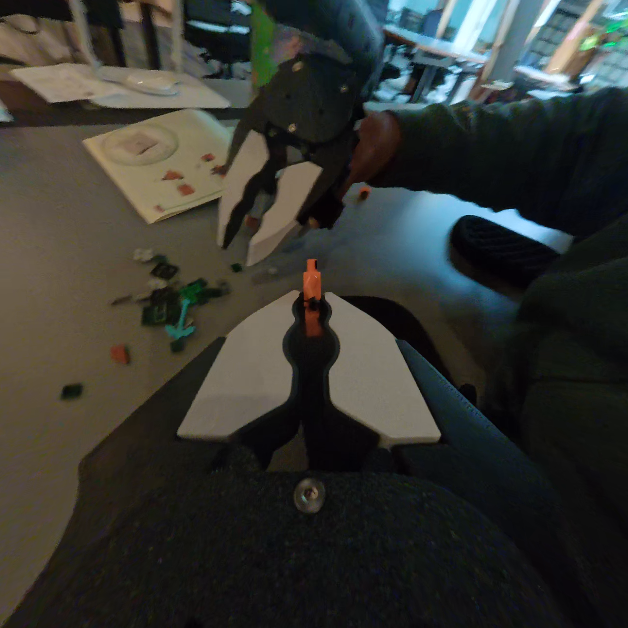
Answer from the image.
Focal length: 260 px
nearer the camera, the point at (142, 6) or the point at (121, 208) - the point at (121, 208)
measured depth of the point at (398, 530) - 4.5 centimetres
the point at (77, 311) depth from viewpoint - 19.1 centimetres
